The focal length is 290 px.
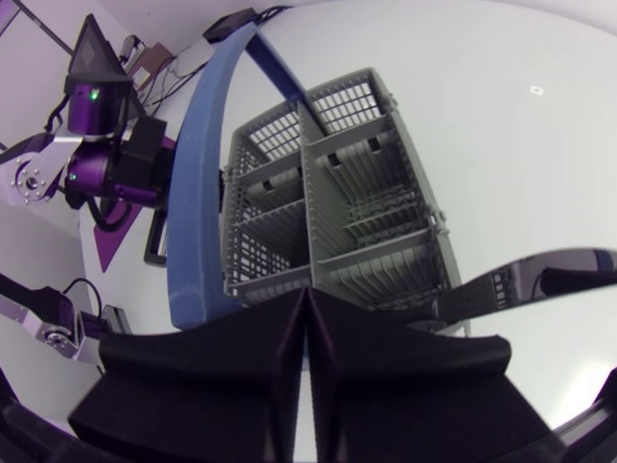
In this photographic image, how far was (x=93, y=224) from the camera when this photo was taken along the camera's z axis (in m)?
0.729

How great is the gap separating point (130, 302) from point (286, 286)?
41.3 centimetres

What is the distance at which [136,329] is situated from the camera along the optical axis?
0.414 metres

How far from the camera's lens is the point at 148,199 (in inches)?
9.40

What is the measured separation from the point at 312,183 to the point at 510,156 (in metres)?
0.216

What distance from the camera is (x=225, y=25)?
0.783m

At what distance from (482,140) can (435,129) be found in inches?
2.35

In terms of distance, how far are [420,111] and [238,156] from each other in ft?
0.756

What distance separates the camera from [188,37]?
132.4 cm

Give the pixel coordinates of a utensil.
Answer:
(553, 273)

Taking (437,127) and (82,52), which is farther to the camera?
(82,52)

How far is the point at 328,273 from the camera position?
0.599 feet

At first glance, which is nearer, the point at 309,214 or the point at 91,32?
the point at 309,214

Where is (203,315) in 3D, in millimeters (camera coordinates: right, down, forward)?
(-29, 23, 75)

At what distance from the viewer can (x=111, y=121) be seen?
0.197m

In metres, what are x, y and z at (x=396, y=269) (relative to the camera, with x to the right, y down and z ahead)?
(0.055, 0.024, 0.178)

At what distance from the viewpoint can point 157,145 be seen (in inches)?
7.90

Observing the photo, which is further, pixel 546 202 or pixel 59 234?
pixel 59 234
